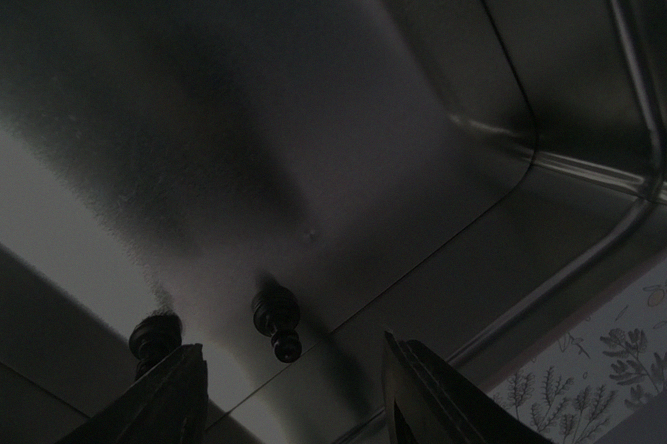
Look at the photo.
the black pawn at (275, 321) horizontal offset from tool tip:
left: 9 mm
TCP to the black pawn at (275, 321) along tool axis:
32 mm
